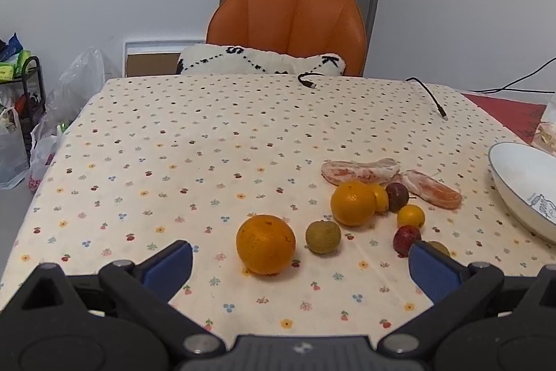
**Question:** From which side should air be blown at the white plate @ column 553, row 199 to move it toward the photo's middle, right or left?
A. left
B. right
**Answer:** B

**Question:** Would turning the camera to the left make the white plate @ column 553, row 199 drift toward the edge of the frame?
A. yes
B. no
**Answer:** A

